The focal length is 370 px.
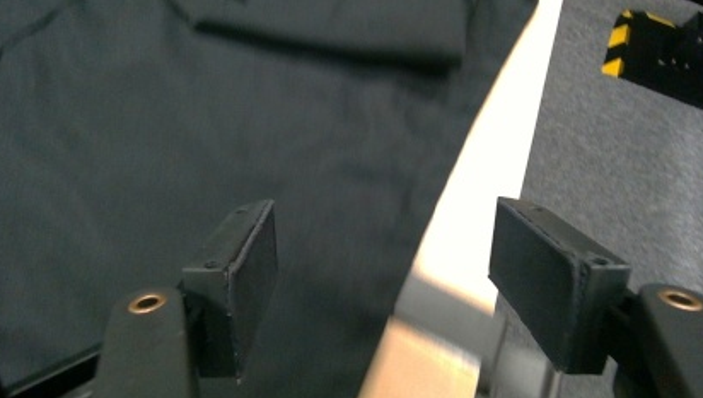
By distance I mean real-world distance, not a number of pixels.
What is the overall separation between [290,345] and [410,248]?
0.060m

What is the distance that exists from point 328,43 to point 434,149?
8.1 centimetres

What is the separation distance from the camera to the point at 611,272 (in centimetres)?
6.6

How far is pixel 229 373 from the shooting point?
7.0 centimetres

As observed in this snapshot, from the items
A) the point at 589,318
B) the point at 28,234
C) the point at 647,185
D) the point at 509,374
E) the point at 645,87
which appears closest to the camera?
the point at 589,318

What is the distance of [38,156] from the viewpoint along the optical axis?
15.6 cm

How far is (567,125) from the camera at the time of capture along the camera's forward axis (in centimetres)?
102.3

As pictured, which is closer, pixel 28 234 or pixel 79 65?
pixel 28 234

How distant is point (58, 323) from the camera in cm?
13.1

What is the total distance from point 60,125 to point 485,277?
19.6 centimetres

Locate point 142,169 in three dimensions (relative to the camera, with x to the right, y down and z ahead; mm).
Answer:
(-90, -13, 158)

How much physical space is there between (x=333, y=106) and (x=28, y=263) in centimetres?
14.0

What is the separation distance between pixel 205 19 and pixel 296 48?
0.168ft

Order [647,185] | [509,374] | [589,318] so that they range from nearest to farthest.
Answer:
[589,318], [509,374], [647,185]

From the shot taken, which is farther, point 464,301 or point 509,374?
point 509,374

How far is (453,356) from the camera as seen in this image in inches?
5.53

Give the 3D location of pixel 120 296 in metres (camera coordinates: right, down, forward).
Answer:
(-0.086, 0.036, 0.137)

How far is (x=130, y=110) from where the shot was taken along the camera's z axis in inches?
6.65

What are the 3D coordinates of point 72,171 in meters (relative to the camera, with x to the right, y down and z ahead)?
(-0.118, -0.012, 0.154)

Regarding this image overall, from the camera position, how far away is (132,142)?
0.533 feet

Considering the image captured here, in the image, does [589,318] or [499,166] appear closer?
[589,318]

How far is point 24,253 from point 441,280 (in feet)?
0.531

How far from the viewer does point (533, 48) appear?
0.704 feet
